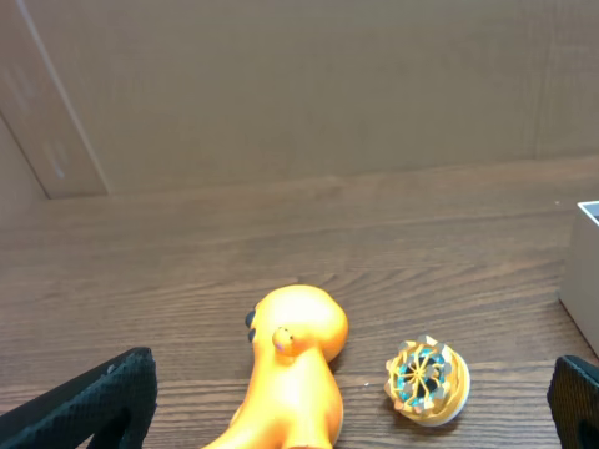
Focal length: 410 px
If the two objects switched spots, which would shift left in the camera's view, the orange dinosaur toy at (288, 415) or the small round gold toy at (427, 387)?
a. the small round gold toy b. the orange dinosaur toy
Answer: a. the small round gold toy
With x increasing rightward, is the step dx from the small round gold toy at (427, 387) to the image centre positive?
a. no b. yes
Answer: a. no
